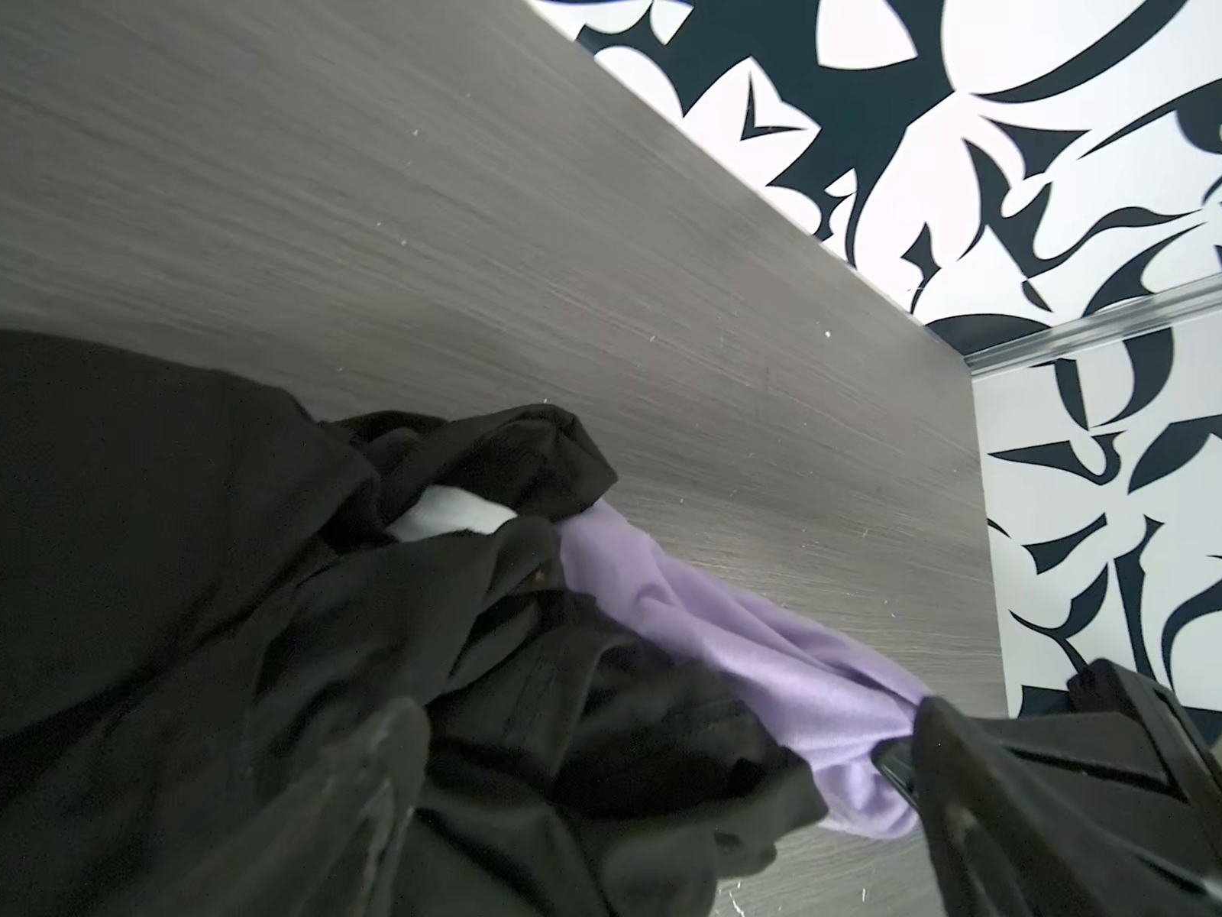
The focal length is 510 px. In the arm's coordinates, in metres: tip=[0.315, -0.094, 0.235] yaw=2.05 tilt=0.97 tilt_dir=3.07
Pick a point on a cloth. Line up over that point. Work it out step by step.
Cloth: pixel (833, 698)
Spot straight below the gripper: (387, 661)
Offset right in the image ≈ 0.093 m
Offset up in the image ≈ -0.005 m
Image right, in the arm's axes = (cos(yaw), sin(yaw)) = (cos(2.05), sin(2.05)) = (-0.461, 0.887)
Image up, in the arm's axes = (-sin(yaw), cos(yaw)) = (-0.887, -0.461)
Move = offset right * image right + offset up * image up = 0.093 * (-0.461, 0.887) + (-0.005) * (-0.887, -0.461) = (-0.038, 0.085) m
New position = tip + move = (0.315, -0.094) + (-0.038, 0.085) = (0.277, -0.009) m
Length of the move = sqrt((-0.038)^2 + 0.085^2) = 0.093 m
Lined up before the move (within 0.02 m)? 0.093 >= 0.02, so no
